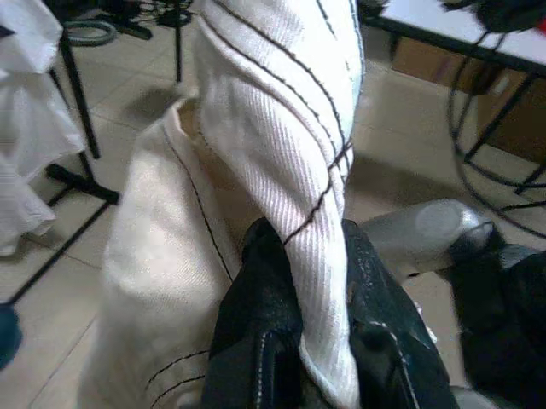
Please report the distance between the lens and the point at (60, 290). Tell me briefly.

Maybe 86.4 centimetres.

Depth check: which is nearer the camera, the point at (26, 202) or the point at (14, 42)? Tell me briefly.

The point at (14, 42) is nearer the lens.

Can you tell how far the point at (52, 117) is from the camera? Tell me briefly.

I'd say 69.9 centimetres.

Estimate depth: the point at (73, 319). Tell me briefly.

I'd estimate 84.2 centimetres.

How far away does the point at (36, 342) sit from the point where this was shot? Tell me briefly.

81.3 centimetres, roughly.

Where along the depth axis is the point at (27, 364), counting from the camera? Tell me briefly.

79.3 centimetres or so.

